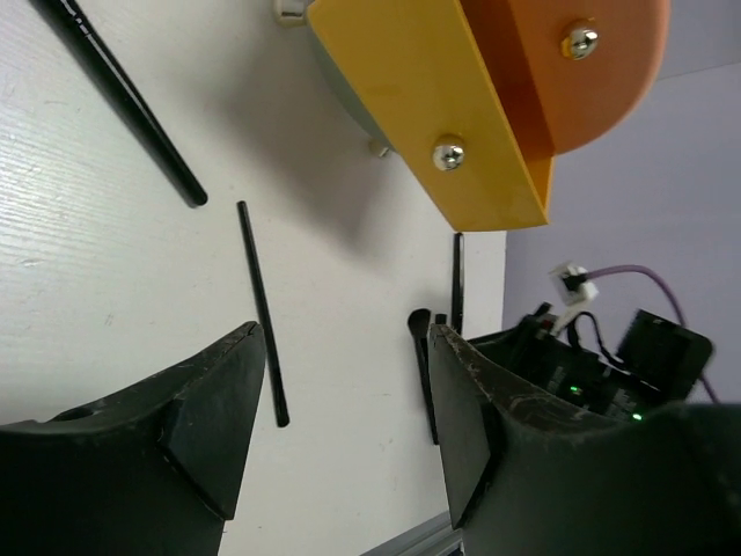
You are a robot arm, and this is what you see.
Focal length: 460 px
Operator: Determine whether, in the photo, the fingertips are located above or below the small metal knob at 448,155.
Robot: below
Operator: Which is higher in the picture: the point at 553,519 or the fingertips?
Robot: the fingertips
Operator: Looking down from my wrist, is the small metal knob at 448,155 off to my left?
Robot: no
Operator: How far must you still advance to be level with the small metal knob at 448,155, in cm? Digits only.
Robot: 16.4
